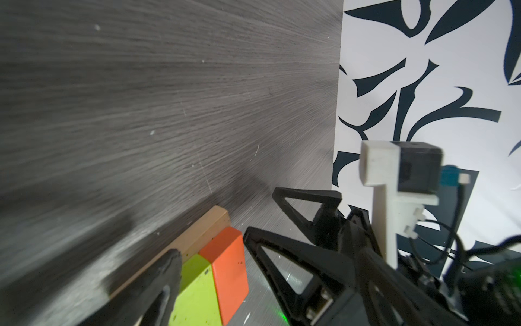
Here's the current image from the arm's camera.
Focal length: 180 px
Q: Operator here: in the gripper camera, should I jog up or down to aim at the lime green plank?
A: Down.
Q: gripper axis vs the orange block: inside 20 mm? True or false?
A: False.
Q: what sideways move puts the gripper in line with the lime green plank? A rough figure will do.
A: 41 mm left.
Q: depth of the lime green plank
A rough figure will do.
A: Roughly 106 mm.
